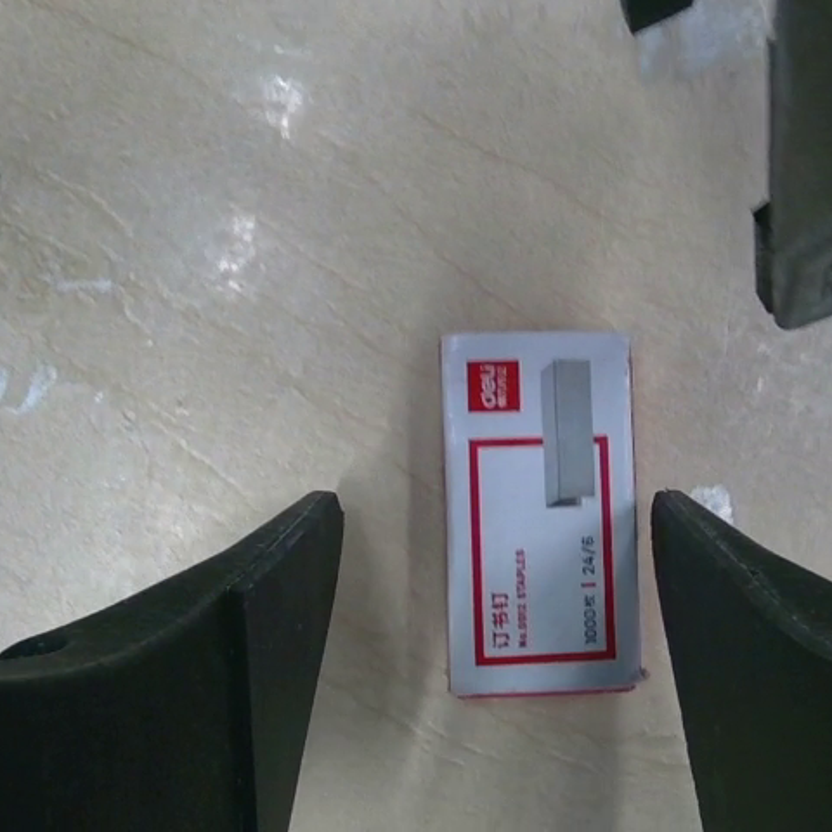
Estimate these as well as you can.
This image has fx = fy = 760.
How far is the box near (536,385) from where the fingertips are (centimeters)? 2.5 centimeters.
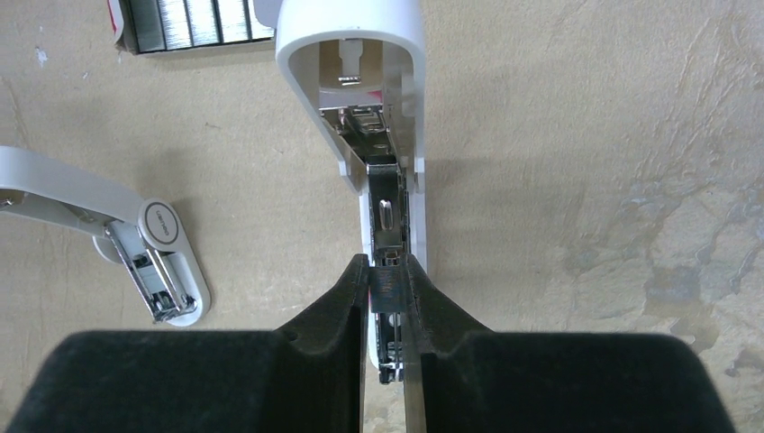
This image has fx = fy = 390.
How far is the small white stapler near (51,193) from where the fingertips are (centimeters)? 12.2 centimeters.
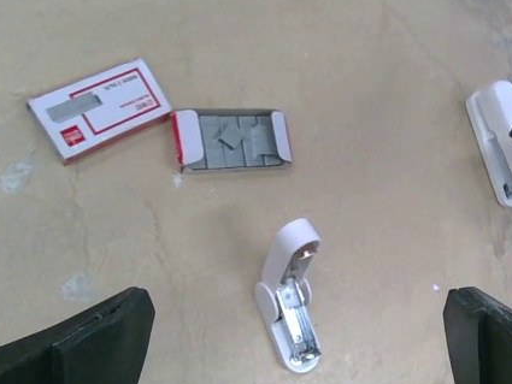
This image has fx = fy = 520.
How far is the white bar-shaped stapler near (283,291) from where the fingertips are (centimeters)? 17.4 centimeters.
